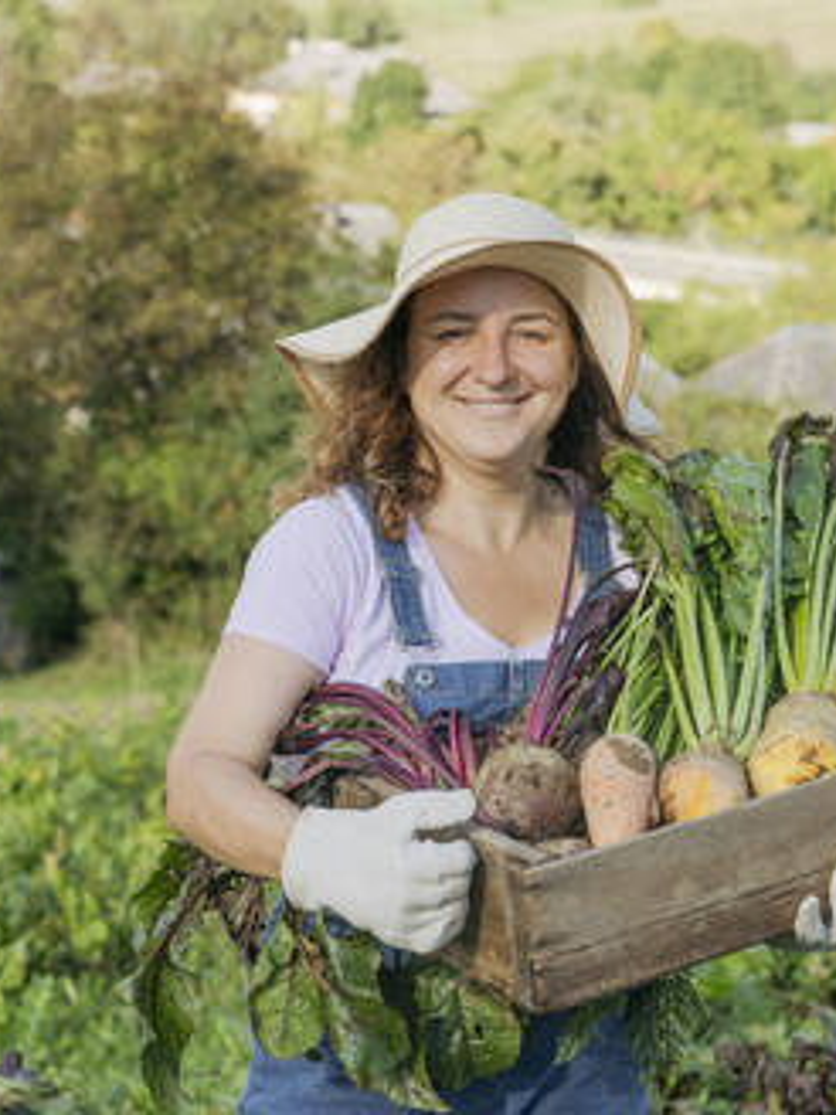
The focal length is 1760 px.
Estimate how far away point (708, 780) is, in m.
1.939
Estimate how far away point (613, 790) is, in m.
1.926
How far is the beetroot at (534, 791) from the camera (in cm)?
195.3
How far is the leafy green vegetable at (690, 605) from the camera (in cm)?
219.5
